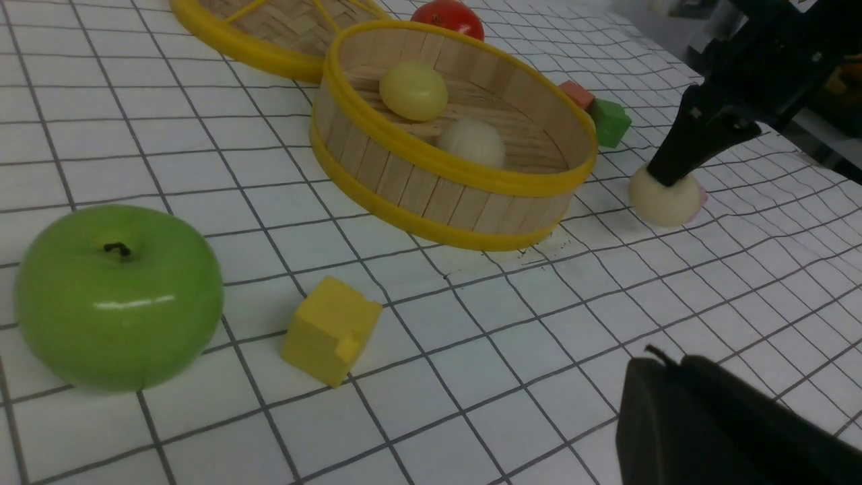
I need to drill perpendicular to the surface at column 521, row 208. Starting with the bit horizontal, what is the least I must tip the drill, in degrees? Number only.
0
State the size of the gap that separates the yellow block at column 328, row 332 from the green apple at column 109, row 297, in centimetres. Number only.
3.6
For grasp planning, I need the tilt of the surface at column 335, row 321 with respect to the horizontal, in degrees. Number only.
1
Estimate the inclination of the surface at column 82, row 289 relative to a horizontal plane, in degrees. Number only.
33
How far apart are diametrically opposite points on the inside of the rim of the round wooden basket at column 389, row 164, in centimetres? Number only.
20.7
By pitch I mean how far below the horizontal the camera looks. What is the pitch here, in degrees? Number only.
38
